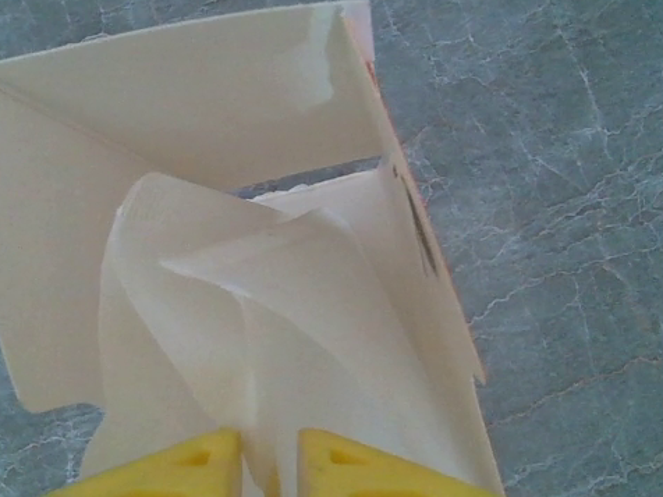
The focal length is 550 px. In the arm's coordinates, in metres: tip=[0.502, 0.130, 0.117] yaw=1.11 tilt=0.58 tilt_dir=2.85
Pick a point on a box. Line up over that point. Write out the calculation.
Box: pixel (55, 171)
Going straight down, the gripper lands at: (301, 384)
Gap right in the image: about -0.029 m
Gap up in the image: about 0.046 m
Image right, in the arm's axes = (cos(yaw), sin(yaw)) = (cos(1.11), sin(1.11)) = (0.445, 0.896)
Image up, in the arm's axes = (-sin(yaw), cos(yaw)) = (-0.896, 0.445)
Move = gap right * image right + gap up * image up = -0.029 * (0.445, 0.896) + 0.046 * (-0.896, 0.445) = (-0.054, -0.006) m
New position = tip + move = (0.502, 0.130) + (-0.054, -0.006) = (0.448, 0.124) m
Length of the move = sqrt((-0.054)^2 + (-0.006)^2) = 0.054 m
Lined up to begin with (within 0.02 m)? 0.054 >= 0.02, so no
